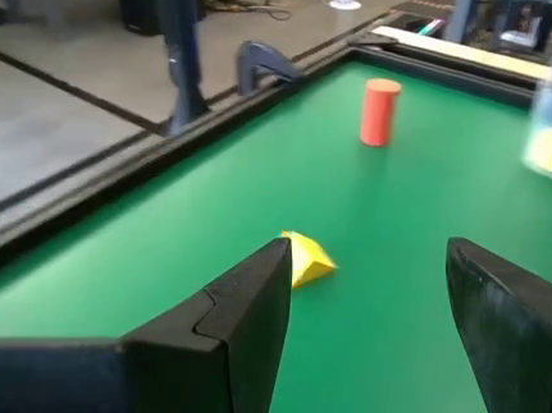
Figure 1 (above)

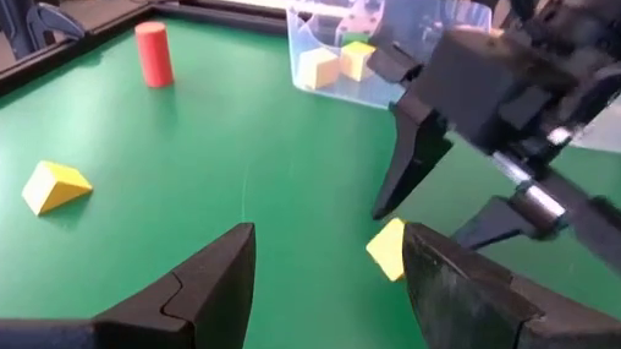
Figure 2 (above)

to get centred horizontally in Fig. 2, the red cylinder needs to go right.
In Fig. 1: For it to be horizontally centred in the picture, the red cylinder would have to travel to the left.
